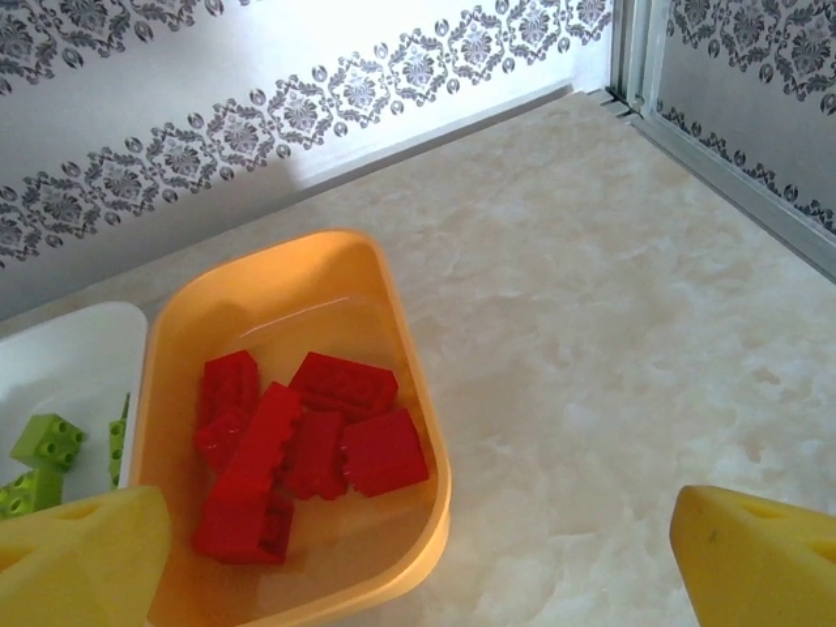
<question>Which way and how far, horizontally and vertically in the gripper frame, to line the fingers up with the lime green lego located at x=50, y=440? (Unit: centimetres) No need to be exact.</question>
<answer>left: 25 cm, then down: 16 cm</answer>
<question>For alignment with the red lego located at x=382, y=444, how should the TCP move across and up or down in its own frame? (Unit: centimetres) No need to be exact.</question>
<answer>left: 2 cm, then down: 11 cm</answer>
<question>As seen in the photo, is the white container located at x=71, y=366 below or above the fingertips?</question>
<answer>above</answer>
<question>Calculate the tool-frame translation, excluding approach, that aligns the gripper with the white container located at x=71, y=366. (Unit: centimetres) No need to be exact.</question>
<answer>left: 27 cm, then down: 13 cm</answer>
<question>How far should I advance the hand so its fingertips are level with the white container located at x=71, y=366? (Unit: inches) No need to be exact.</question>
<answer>roughly 11 in</answer>
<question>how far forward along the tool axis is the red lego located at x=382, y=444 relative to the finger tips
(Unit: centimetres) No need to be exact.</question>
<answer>roughly 16 cm</answer>
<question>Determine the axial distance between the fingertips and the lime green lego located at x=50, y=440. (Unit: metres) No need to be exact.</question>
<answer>roughly 0.21 m</answer>
